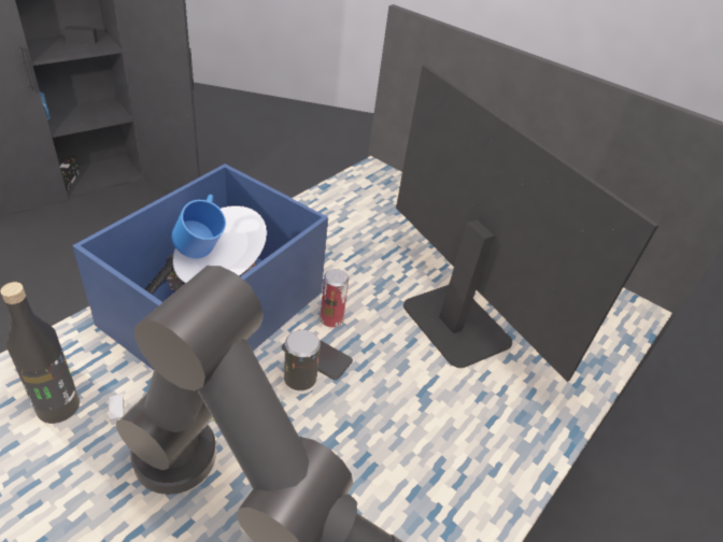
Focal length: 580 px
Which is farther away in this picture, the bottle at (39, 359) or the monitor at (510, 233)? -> I'd go with the monitor.
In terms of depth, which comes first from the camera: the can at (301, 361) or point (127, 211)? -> The can at (301, 361) is closer to the camera.
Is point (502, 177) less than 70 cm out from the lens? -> no
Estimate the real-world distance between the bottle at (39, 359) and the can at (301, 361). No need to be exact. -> Best guess: 44 cm.
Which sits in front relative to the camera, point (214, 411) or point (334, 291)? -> Point (214, 411) is the nearer one.
